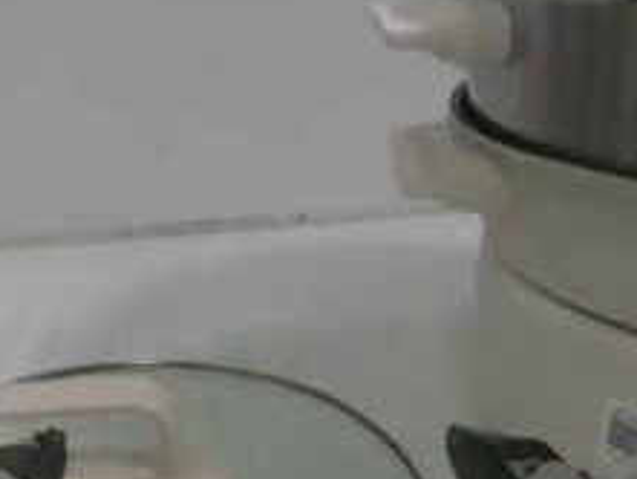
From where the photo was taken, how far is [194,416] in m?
0.468

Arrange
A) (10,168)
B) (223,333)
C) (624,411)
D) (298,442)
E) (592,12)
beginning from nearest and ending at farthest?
(592,12) < (624,411) < (298,442) < (223,333) < (10,168)

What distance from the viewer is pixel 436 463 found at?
0.433 meters

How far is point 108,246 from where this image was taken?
27.47 inches

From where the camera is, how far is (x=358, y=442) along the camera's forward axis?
0.443 m

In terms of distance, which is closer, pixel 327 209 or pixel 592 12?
pixel 592 12

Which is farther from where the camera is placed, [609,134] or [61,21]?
[61,21]

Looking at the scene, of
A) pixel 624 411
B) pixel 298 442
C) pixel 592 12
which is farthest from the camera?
pixel 298 442

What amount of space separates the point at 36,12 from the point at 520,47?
417 millimetres

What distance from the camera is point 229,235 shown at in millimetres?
711

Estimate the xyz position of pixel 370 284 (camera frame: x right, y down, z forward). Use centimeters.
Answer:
(3.1, 2.8, 61.6)

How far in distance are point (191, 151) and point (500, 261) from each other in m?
0.351

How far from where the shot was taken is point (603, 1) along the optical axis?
1.031 ft

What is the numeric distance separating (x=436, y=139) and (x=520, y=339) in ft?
0.298

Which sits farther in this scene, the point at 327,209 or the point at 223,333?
the point at 327,209

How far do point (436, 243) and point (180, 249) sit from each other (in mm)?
184

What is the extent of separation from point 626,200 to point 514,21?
79 mm

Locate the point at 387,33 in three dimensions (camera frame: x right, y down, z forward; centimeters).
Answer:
(2.6, -8.0, 37.1)

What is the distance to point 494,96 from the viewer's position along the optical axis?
379 millimetres

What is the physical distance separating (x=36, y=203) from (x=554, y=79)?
18.49 inches

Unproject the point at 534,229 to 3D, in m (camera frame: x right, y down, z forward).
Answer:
(0.080, -0.004, 0.368)

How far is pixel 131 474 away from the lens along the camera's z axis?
36.8cm

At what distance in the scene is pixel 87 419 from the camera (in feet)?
1.188
